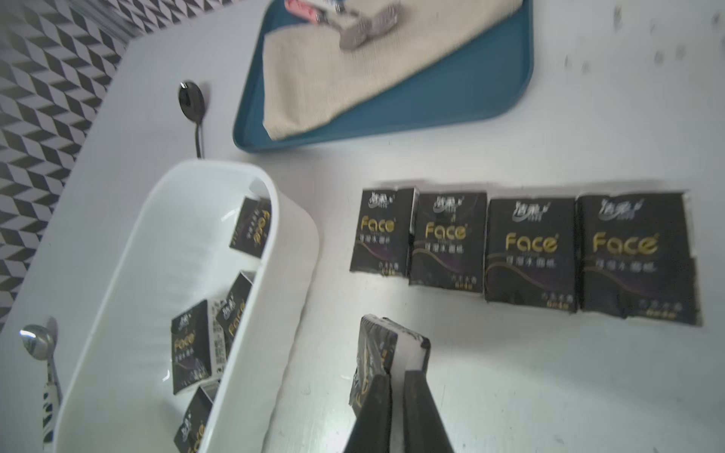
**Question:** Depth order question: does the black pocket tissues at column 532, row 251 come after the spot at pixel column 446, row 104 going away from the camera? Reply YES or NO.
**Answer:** NO

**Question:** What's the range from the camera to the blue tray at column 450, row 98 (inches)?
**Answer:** 7.8 in

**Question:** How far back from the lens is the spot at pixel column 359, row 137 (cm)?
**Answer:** 22.4 cm

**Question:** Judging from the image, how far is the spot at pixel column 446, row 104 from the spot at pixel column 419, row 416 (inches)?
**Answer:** 7.8 in

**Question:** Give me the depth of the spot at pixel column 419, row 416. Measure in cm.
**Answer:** 6.2 cm

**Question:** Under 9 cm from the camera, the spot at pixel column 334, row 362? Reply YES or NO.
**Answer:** NO

